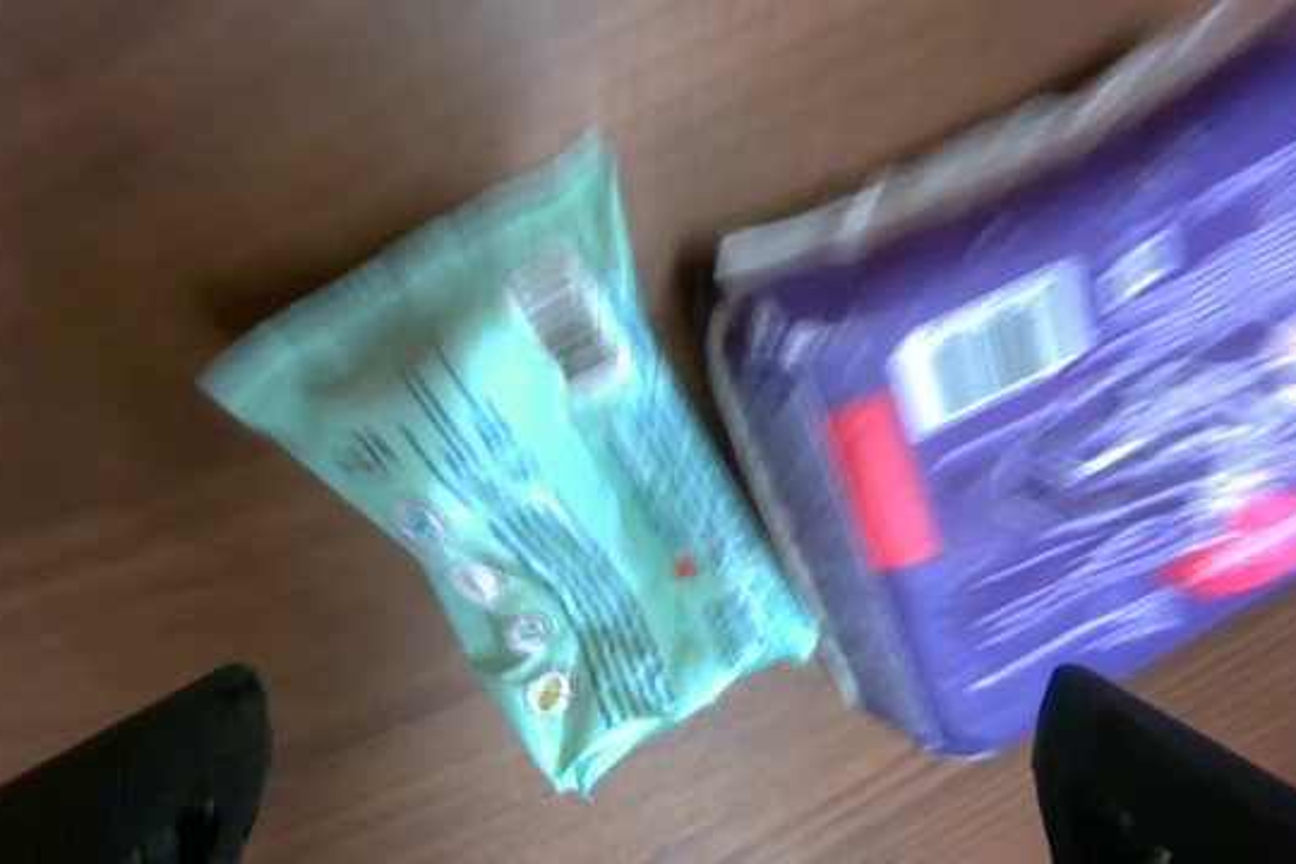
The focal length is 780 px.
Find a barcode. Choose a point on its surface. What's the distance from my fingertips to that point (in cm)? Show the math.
Where the fingertips would meet: at (631, 710), depth ≈ 9.5 cm
Barcode: at (1006, 339), depth ≈ 13.4 cm
Forward = object depth - fingertip depth = 13.4 - 9.5 = 3.9 cm
Right of the fingertips ≈ 6.4 cm
Down from the fingertips ≈ -5.0 cm
Distance = sqrt(forward^2 + right^2 + down^2) = sqrt(3.9^2 + 6.4^2 + (-5.0)^2) = 9.0 cm
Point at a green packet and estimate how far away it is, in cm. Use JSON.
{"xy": [462, 385], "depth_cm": 14.6}
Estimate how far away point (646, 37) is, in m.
0.157
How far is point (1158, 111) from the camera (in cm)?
13.8
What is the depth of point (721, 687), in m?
0.177
